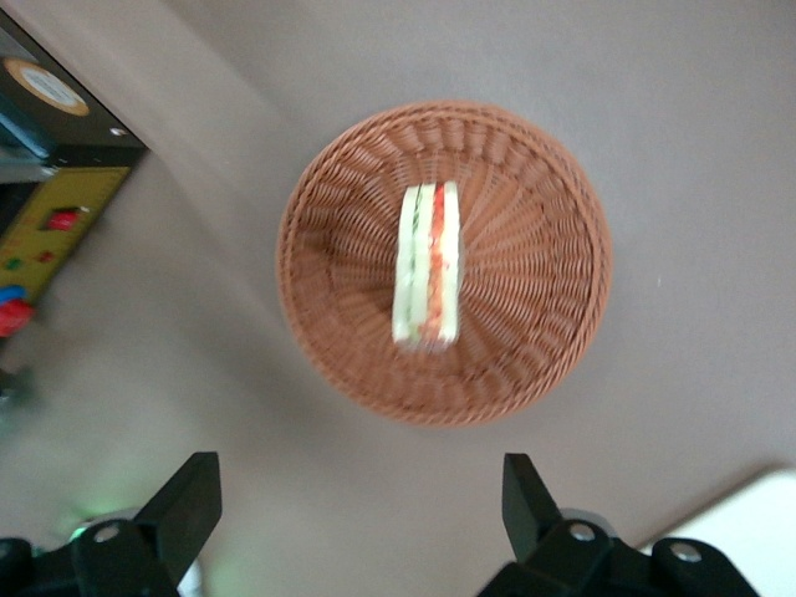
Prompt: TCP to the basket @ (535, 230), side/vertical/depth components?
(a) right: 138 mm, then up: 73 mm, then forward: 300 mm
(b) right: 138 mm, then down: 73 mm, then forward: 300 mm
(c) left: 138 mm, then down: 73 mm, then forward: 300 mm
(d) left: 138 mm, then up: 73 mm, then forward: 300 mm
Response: a

